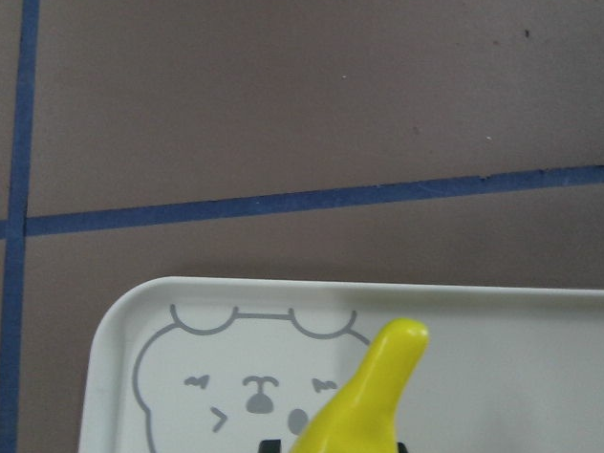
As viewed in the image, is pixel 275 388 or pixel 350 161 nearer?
pixel 275 388

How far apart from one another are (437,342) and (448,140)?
10.3 cm

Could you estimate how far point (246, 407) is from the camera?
195 mm

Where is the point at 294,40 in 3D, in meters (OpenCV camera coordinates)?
(-0.004, -0.103, 0.247)

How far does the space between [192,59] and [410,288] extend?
16.8cm

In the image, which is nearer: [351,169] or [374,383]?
[374,383]

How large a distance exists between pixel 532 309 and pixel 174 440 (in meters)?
0.171

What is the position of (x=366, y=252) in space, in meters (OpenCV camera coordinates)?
(0.031, 0.013, 0.216)

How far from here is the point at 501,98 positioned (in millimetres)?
237

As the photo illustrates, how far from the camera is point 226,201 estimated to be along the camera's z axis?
0.732ft

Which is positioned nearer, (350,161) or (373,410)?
(373,410)

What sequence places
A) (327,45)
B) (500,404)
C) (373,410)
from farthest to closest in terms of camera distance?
(327,45) → (500,404) → (373,410)

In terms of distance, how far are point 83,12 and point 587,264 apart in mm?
300

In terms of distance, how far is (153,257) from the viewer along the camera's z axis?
21.6cm

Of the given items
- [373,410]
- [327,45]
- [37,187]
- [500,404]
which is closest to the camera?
[373,410]

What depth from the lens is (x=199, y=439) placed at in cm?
19.1

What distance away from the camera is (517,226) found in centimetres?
21.9

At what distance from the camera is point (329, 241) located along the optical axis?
0.217 m

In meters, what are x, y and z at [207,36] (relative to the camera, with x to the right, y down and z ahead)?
(-0.052, -0.106, 0.248)

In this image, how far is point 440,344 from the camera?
0.662ft

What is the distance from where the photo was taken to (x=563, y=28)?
0.815 feet

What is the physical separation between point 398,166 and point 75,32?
0.639 ft

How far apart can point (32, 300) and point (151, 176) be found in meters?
0.081
